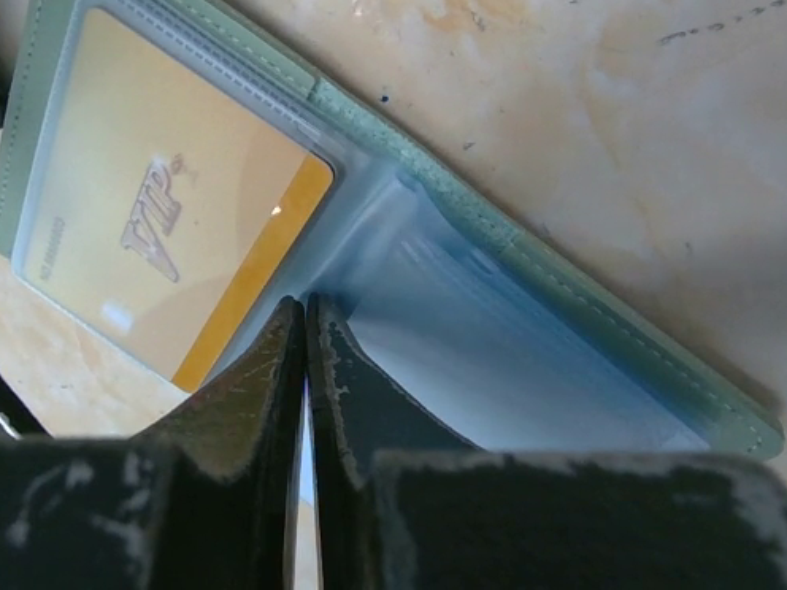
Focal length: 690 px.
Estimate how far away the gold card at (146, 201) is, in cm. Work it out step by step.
Actual size ≈ 5.9 cm
Endpoints: (46, 135), (267, 281)
Size in pixels = sqrt((267 - 46)^2 + (281 - 135)^2) = 265 px
Distance from the camera = focal length * actual size / size in pixels = 690 * 5.9 / 265 = 15.4 cm
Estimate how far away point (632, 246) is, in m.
0.12
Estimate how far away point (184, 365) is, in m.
0.17
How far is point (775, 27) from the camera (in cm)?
9.0
